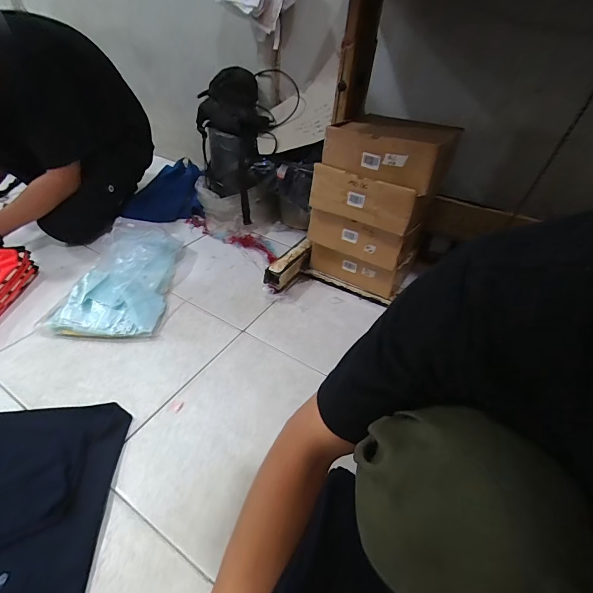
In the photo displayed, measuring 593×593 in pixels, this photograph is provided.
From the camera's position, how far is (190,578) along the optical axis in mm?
469

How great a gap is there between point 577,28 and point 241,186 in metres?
0.91

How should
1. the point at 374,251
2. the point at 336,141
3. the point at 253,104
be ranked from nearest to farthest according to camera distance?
the point at 336,141, the point at 374,251, the point at 253,104

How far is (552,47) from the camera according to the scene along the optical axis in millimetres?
753

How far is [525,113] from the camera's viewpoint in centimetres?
86.2

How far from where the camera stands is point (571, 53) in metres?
0.79

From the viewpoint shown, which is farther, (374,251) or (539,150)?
(539,150)

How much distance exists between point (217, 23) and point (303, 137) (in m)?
0.47

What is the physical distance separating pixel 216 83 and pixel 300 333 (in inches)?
33.35

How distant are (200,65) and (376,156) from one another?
3.122ft

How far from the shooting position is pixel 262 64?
3.676 ft

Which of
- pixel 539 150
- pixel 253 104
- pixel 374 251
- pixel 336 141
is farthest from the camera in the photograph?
pixel 253 104

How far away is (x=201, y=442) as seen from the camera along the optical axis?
0.62 meters

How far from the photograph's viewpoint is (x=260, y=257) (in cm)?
104.8

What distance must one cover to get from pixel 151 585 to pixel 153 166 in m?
1.53

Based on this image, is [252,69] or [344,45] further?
[252,69]

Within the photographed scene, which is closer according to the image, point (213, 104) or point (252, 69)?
point (213, 104)

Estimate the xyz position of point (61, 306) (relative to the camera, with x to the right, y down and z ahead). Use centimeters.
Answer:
(-56.0, 2.4, 79.7)

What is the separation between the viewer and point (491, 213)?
2.811 feet

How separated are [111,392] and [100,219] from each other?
0.60 m

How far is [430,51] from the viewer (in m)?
0.84

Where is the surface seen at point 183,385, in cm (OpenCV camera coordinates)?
(-23.7, 18.6, 70.4)

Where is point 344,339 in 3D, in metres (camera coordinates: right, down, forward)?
(0.114, 0.103, 0.804)
